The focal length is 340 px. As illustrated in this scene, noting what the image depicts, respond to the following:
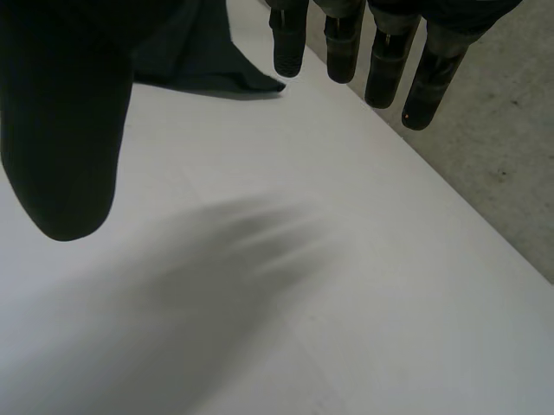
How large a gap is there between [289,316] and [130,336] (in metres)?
0.101

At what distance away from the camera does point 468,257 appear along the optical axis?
1.479 ft

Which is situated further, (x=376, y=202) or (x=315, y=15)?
(x=315, y=15)

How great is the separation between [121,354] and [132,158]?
0.144 m

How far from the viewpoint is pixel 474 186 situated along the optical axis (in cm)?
62.1

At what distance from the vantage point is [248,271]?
23.5 centimetres

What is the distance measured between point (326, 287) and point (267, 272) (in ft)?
0.171

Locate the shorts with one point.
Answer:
(200,60)

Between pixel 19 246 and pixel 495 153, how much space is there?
2.216ft

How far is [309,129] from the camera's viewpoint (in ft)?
1.508

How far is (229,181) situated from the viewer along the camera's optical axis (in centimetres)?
29.2

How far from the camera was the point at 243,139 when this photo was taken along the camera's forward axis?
35.2cm

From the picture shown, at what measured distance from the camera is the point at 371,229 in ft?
1.182

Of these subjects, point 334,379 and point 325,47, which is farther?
point 325,47

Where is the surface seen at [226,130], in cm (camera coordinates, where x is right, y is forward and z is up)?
(-4.8, 34.5, 7.5)

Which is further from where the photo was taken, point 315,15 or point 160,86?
point 315,15

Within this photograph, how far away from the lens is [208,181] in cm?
27.8

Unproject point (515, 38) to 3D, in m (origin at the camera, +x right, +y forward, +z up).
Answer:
(0.391, 0.548, 0.270)
